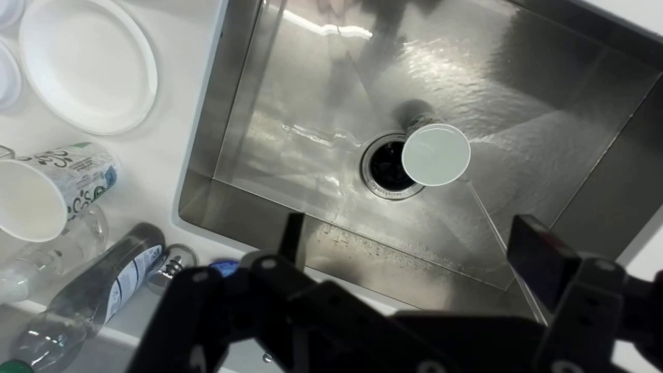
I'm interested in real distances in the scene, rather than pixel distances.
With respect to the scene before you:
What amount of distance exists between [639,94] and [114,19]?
0.692 m

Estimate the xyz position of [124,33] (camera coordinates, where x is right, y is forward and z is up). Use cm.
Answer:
(-22.7, 41.2, 16.7)

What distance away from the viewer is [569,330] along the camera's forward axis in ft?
0.264

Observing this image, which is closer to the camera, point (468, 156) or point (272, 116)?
point (468, 156)

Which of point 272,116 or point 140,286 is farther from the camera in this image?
point 272,116

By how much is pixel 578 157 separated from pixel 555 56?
0.538 ft

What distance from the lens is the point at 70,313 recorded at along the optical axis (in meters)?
0.378

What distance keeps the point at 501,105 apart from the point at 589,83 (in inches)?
4.81

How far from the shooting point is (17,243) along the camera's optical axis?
48.7cm

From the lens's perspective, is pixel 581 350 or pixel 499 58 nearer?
pixel 581 350

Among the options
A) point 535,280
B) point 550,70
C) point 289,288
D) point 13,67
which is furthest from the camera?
point 550,70

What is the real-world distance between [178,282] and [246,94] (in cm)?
53.4

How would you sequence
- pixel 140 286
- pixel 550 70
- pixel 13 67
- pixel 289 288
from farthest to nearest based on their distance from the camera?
pixel 550 70 > pixel 140 286 > pixel 13 67 > pixel 289 288

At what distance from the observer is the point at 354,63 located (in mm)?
569

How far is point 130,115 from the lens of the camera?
0.444m

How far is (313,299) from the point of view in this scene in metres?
0.091

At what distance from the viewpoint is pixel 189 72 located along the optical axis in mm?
425

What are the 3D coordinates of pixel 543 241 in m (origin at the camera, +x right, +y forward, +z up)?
(0.074, 0.134, -0.019)

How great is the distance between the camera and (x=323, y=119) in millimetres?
607

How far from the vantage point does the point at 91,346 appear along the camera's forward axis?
1.413 ft

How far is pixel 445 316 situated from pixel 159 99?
0.434 meters

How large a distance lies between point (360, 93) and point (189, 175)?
0.912 ft

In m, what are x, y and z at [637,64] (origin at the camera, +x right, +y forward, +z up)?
(0.426, 0.534, 0.174)
